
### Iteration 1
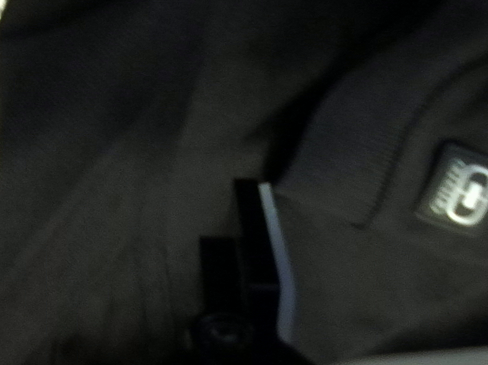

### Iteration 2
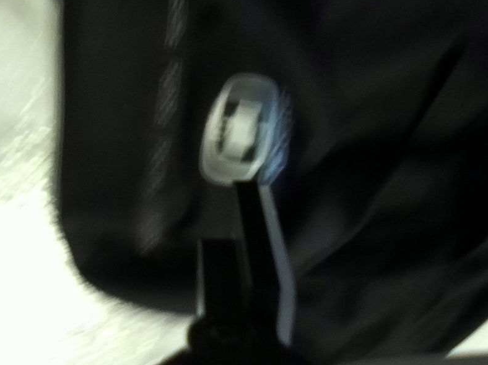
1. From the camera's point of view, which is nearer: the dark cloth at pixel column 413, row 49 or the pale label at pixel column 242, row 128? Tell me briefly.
The pale label, I think.
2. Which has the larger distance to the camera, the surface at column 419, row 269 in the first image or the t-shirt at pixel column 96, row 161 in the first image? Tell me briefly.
The surface at column 419, row 269 in the first image is farther.
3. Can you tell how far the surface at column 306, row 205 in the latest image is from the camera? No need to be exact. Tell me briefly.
The camera is 31 cm from the surface at column 306, row 205 in the latest image.
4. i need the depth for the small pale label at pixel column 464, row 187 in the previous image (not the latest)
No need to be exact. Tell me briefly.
19 cm, roughly.
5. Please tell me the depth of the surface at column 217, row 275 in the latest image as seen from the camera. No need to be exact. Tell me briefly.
I'd say 12 cm.
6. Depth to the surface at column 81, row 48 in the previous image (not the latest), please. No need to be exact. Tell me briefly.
Estimated at 17 cm.
